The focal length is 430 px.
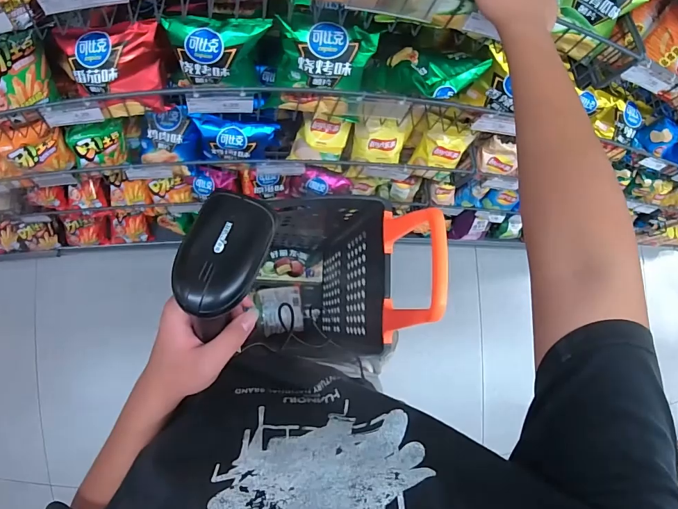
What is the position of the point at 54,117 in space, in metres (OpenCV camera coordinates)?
(-0.437, -0.226, 0.534)

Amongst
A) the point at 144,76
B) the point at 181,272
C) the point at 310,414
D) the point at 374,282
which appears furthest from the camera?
the point at 374,282

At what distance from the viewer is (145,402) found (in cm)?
34.8

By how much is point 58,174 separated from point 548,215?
2.843 feet

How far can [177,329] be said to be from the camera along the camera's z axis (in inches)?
13.86

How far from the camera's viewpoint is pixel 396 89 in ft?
2.019

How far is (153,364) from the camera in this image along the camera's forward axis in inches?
14.18

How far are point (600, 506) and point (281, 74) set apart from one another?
26.01 inches

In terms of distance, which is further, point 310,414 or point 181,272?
point 310,414

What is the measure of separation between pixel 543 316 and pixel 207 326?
28.2 centimetres

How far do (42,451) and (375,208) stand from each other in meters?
1.395

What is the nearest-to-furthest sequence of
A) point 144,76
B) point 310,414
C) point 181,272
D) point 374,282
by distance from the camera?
1. point 181,272
2. point 310,414
3. point 144,76
4. point 374,282

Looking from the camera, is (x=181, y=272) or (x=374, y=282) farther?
(x=374, y=282)

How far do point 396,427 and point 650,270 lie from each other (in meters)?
2.266

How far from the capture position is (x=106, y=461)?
1.142 ft

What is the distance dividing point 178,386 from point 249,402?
0.260 feet

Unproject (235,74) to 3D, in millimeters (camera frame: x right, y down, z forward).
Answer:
(-146, -262, 566)

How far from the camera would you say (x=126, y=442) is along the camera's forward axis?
0.346 metres

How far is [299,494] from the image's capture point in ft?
0.904

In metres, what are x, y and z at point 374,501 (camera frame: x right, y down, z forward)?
(0.025, 0.166, 0.254)

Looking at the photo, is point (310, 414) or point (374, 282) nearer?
point (310, 414)

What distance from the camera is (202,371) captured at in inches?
13.93

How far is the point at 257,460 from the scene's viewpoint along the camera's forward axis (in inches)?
12.33
